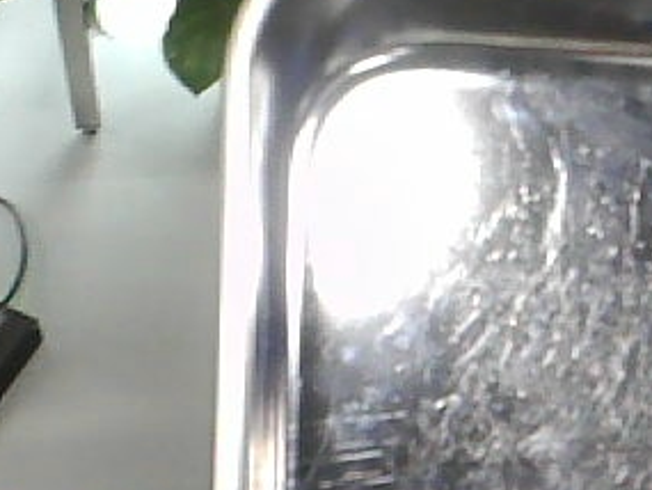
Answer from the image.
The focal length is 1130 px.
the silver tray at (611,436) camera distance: 17.3 cm
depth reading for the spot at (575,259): 17.7 cm
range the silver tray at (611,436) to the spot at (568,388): 0.9 cm
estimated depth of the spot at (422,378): 16.5 cm
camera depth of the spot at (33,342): 132.2 cm
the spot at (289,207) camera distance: 17.3 cm
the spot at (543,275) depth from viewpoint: 17.6 cm
